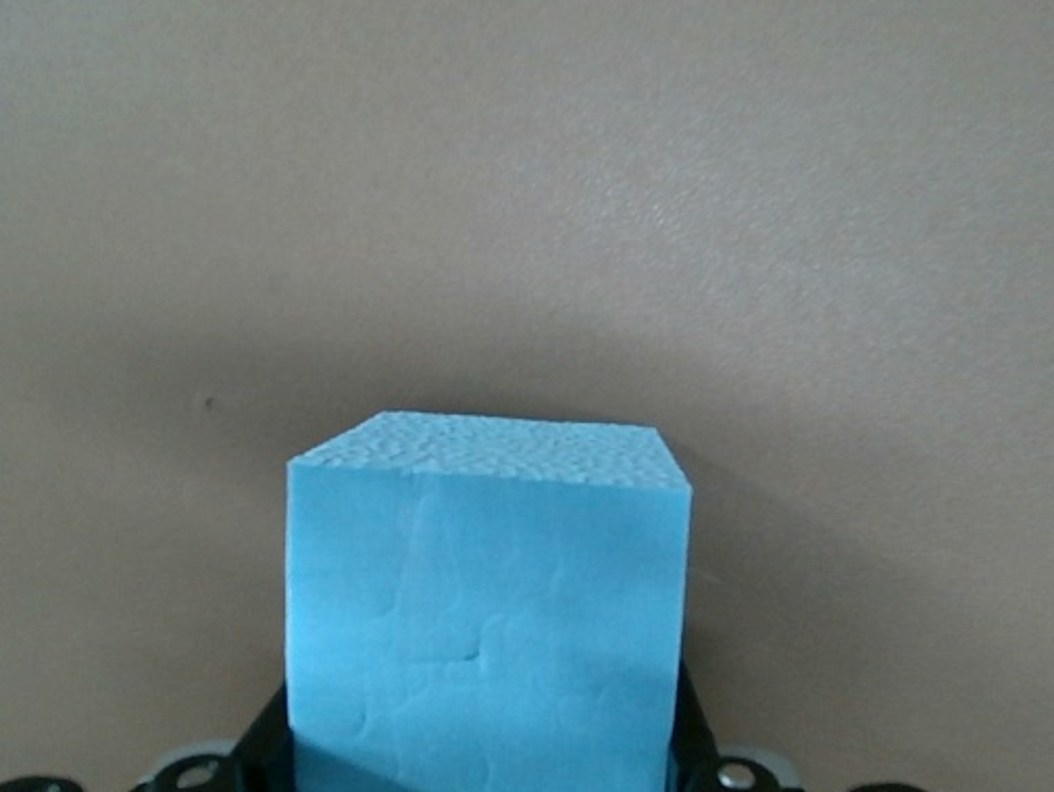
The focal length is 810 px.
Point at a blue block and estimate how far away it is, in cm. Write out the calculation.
Pixel: (486, 567)
Edges: (288, 626), (677, 650)
Apparent span = √((677 - 288)² + (650 - 626)²) = 390 px
True span ≈ 6.0 cm
Depth = focal length × true span / apparent span = 810 × 6.0 / 390 = 12.5 cm
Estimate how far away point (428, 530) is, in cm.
12.2
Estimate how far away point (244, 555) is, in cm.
18.2
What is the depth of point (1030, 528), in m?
0.166
